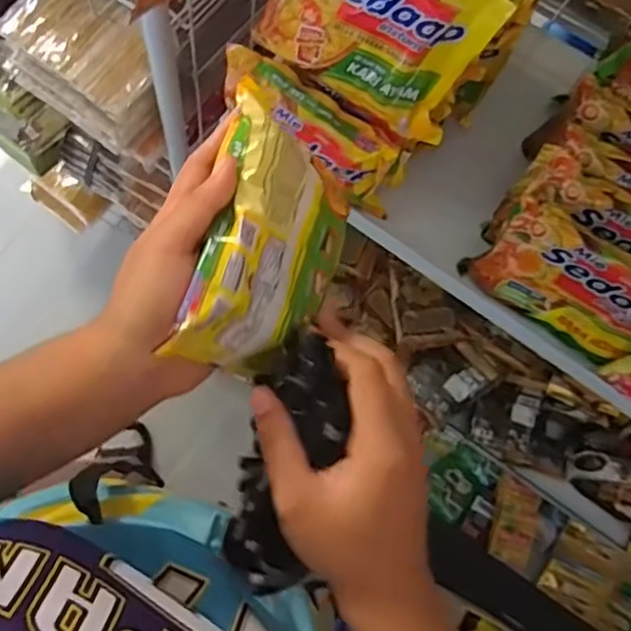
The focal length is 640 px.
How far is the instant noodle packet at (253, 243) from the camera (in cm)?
34.7
